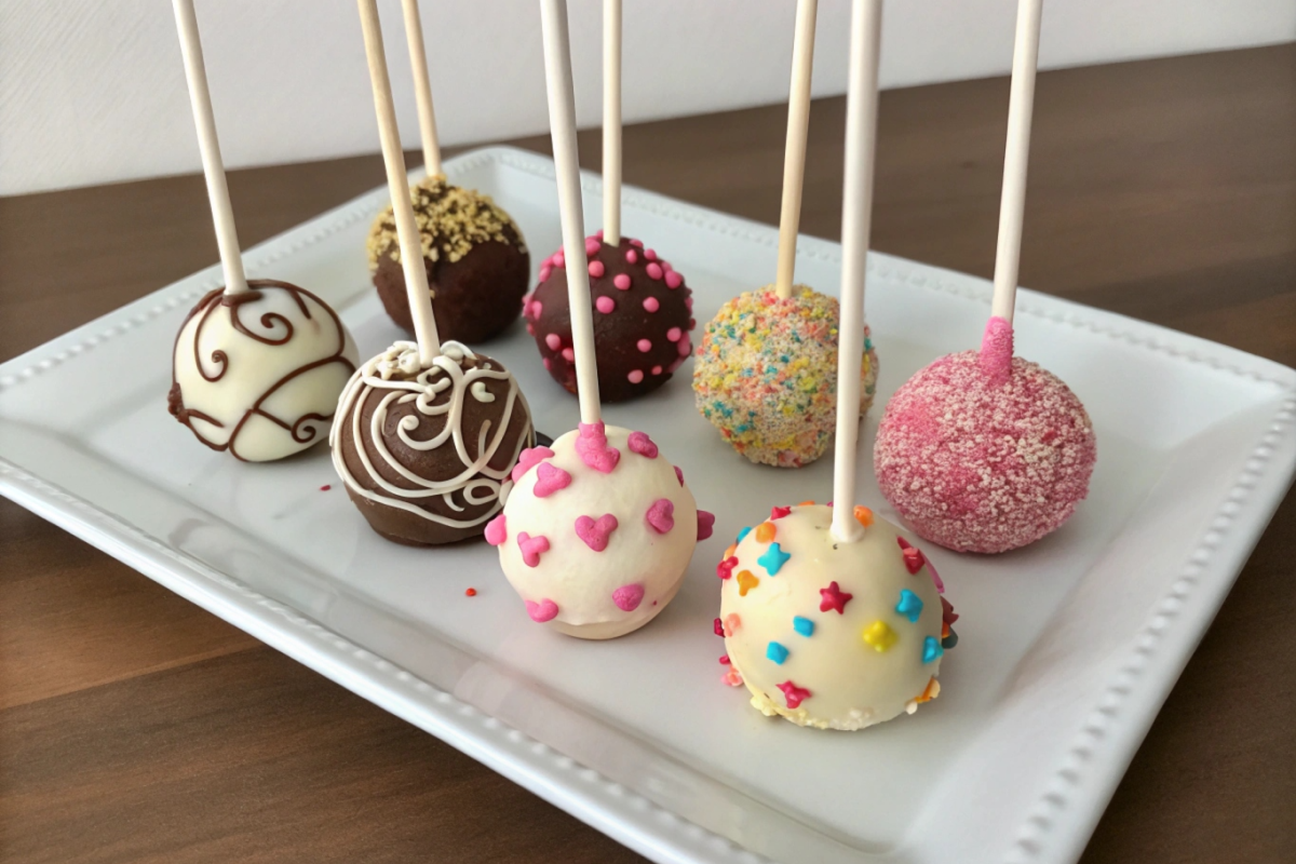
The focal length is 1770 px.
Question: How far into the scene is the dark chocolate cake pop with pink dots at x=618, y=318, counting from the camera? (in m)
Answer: It's 0.387 meters away.

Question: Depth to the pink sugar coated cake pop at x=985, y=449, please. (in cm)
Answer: 33.1 centimeters.

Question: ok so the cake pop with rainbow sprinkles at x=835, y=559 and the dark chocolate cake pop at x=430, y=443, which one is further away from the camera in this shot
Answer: The dark chocolate cake pop is more distant.

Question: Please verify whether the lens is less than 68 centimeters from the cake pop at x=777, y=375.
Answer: Yes.

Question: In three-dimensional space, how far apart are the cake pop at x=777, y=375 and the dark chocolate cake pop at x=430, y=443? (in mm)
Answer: roughly 72 millimeters

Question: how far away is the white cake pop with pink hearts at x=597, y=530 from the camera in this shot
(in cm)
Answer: Maybe 31.8 centimeters.

